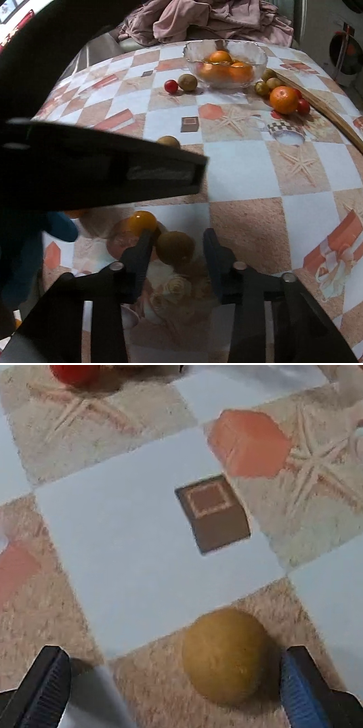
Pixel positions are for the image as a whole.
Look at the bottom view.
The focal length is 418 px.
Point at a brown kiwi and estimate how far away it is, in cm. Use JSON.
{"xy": [225, 658], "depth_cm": 11.5}
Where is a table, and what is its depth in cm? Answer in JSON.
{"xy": [102, 516], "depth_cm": 14.0}
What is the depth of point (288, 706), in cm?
11.1
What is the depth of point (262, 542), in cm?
14.1
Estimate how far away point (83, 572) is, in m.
0.133
